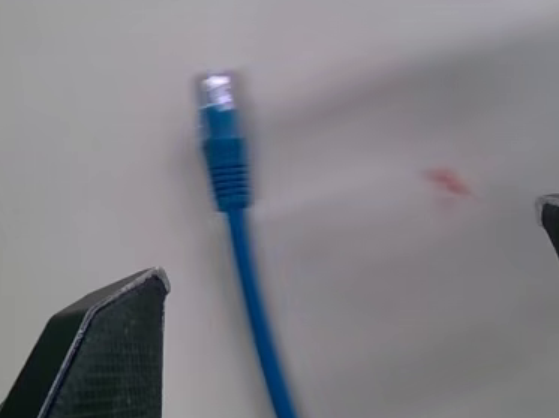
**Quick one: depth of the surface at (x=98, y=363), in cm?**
7.6 cm.

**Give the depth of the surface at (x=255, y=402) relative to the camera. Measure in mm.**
155 mm.

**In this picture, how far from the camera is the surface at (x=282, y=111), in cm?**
18.2 cm.

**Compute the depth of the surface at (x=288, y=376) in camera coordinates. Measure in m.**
0.158 m.

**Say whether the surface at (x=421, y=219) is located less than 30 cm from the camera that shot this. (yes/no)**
Yes.

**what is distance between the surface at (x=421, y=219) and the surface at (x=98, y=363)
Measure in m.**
0.112 m.

